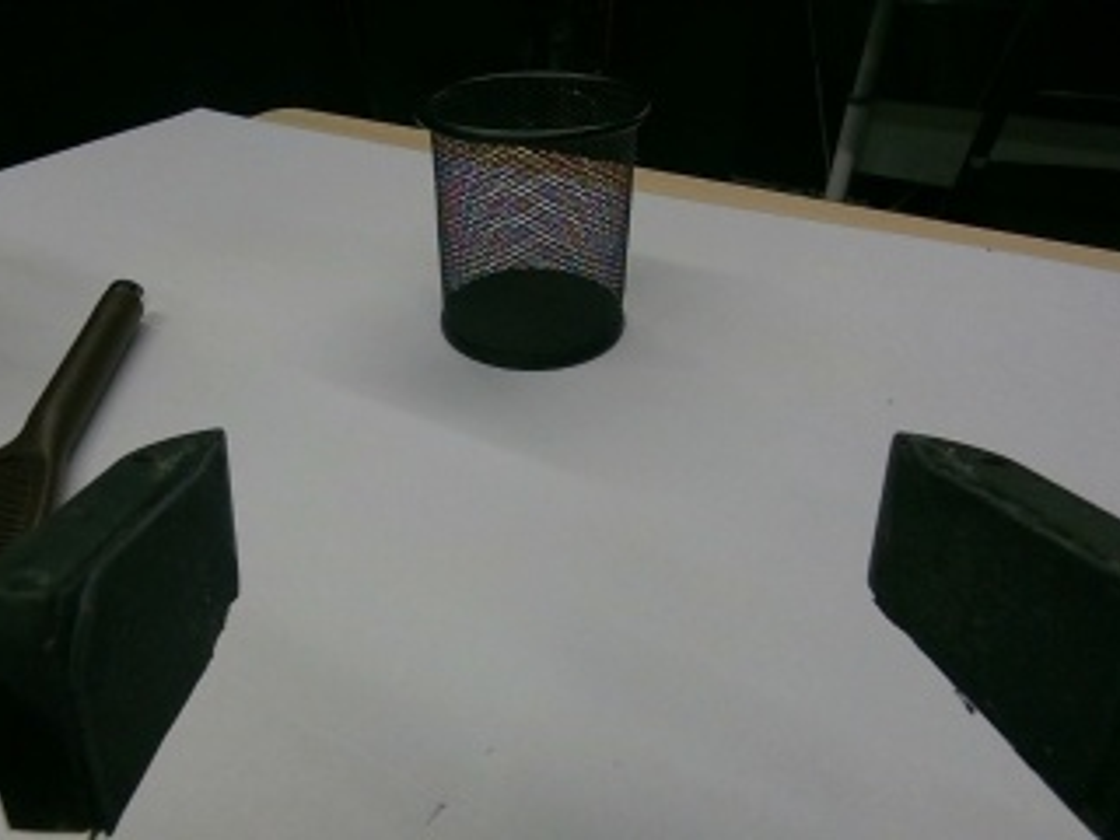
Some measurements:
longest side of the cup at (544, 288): 13 centimetres.
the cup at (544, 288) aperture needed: 7 centimetres.
